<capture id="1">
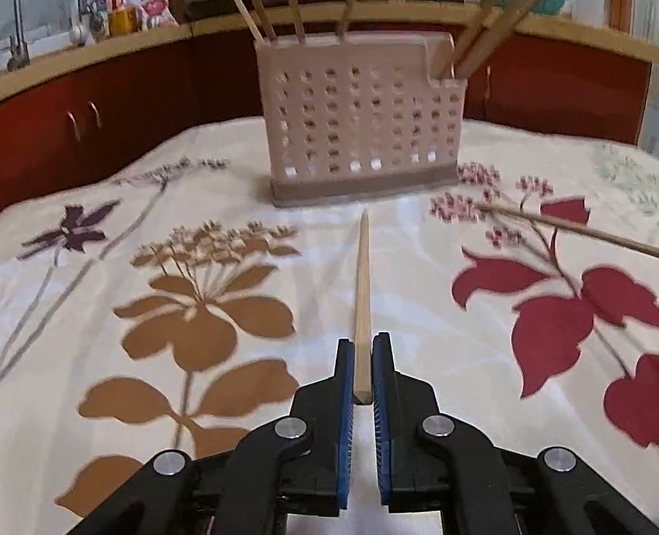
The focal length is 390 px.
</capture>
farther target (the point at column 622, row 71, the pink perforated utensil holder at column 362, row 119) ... point at column 622, row 71
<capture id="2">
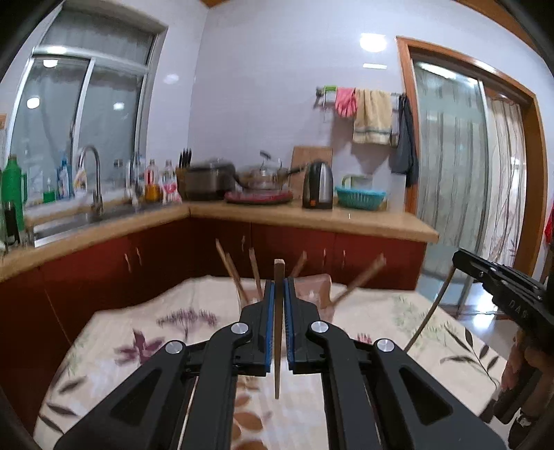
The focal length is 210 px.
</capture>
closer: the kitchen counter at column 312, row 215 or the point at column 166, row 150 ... kitchen counter at column 312, row 215
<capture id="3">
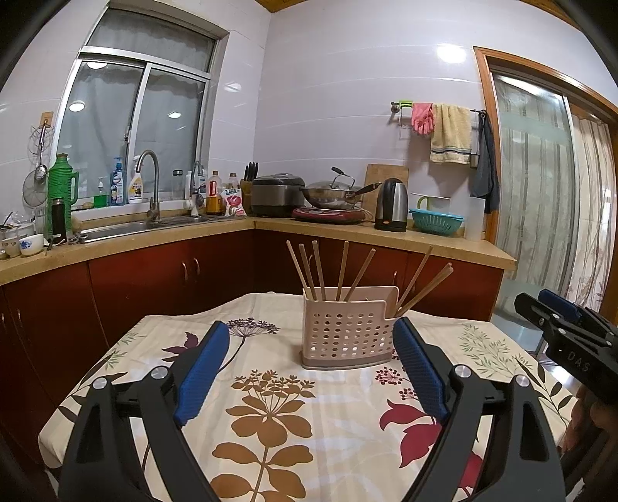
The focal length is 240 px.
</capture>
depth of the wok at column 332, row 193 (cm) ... 111.0
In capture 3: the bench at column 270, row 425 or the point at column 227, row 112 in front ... bench at column 270, row 425
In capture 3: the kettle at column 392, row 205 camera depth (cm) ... 93.5
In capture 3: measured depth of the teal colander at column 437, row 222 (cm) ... 97.0
